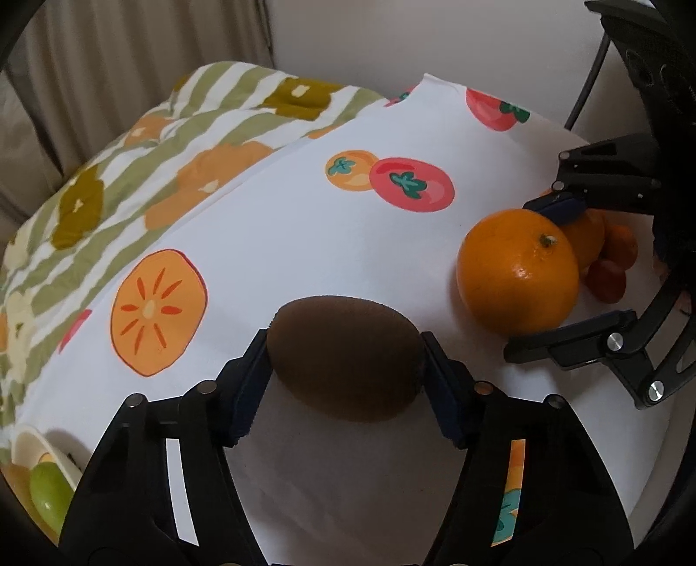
Operator: Nearer to camera: the spot at (373, 128), or the spot at (345, 217)?
Robot: The spot at (345, 217)
Operator: please estimate depth for the spot at (256, 230)
In centimetres, please.
Robot: 16.0 centimetres
Operator: Give the depth of the spot at (318, 266) relative to the camera. In centimetres, please.
Robot: 14.5 centimetres
